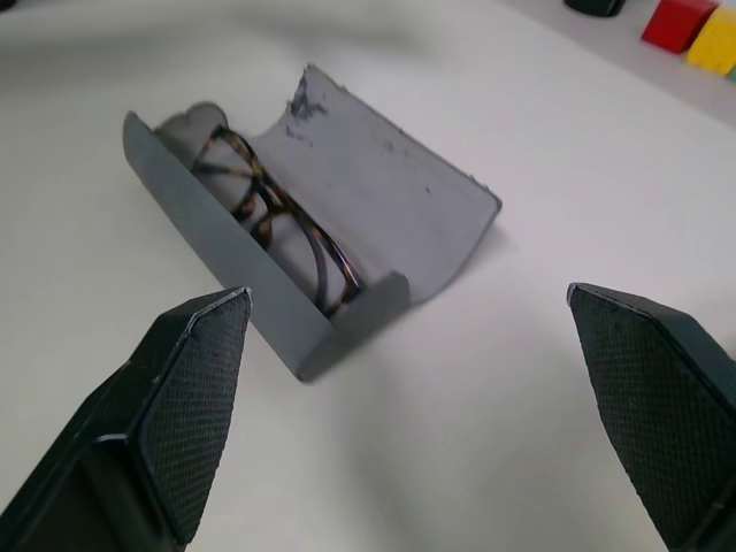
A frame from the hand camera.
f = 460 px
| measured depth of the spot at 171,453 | 6.3 centimetres. |
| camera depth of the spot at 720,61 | 38.5 centimetres. |
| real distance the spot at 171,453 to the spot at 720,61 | 51.0 centimetres. |
